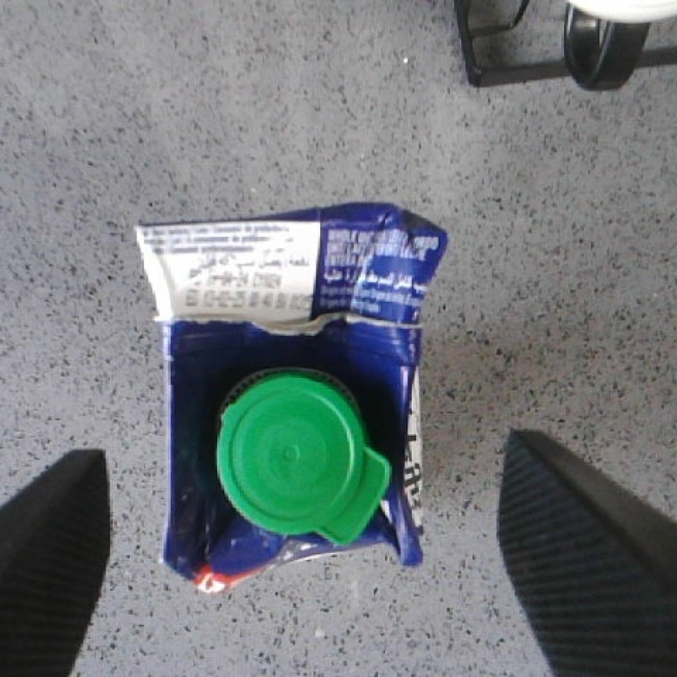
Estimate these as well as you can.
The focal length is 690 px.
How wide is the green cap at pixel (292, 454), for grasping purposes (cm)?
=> About 4cm
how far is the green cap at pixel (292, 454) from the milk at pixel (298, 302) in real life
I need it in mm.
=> About 32mm
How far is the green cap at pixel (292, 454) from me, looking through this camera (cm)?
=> About 14cm
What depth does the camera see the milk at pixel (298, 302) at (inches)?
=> About 6in
